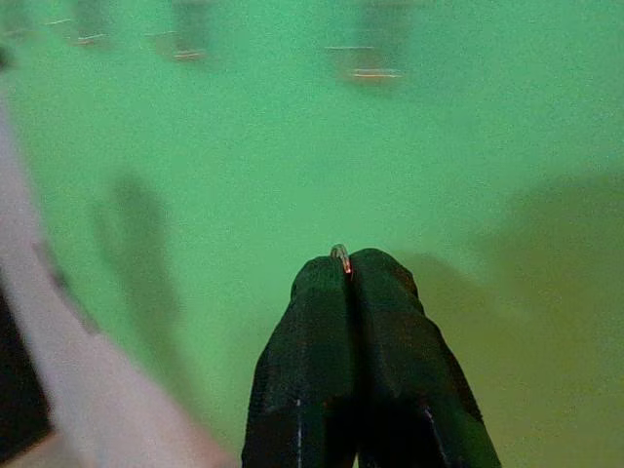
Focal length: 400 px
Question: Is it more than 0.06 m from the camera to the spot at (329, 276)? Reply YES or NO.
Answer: YES.

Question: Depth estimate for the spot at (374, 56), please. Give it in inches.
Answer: 4.8 in from the camera.

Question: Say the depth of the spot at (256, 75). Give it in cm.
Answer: Its depth is about 15.5 cm.

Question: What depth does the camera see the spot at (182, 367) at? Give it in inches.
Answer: Somewhere near 12.1 in.

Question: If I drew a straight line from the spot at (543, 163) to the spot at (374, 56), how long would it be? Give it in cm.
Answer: Around 5.9 cm.

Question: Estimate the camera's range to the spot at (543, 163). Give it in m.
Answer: The depth is 0.103 m.

